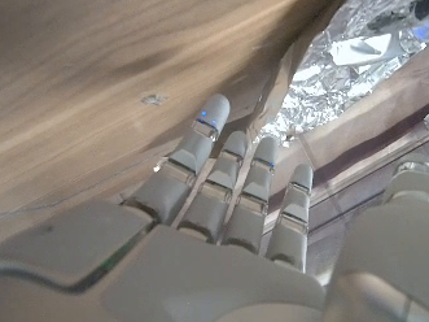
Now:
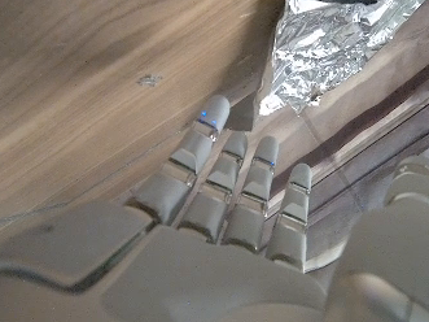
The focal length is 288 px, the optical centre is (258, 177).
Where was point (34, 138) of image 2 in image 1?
[28, 146]
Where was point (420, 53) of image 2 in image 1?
[421, 92]
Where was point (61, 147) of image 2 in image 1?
[55, 155]
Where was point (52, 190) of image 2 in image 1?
[40, 192]
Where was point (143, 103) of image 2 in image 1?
[144, 119]
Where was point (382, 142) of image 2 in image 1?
[378, 174]
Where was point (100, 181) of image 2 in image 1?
[91, 185]
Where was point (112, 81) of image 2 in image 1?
[116, 98]
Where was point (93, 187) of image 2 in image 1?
[84, 191]
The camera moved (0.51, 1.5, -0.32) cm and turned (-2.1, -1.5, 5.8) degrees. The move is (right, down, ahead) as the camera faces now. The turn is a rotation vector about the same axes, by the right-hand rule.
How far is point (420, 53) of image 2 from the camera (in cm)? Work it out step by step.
Same point in image 1: (421, 92)
Lens distortion: small, but non-square pixels can throw off triangulation
Depth by eye ≈ 65.8 cm
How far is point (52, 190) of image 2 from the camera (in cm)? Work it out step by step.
Same point in image 1: (40, 192)
Lens distortion: small
Corrected for the turn = (40, 192) rotated by (2.1, 1.5, -5.8) degrees = (54, 202)
Shift in y = 202 − 190 = 12 px
Pixels from centre = 202 − 177 = 25 px
Depth = (focal length × move down − pixels from centre × move ahead) ÷ shift = (288 × 1.5 − 25 × (-0.32)) ÷ 12 = (432 − (-8)) ÷ 12 = 440 ÷ 12 = 36.7 cm
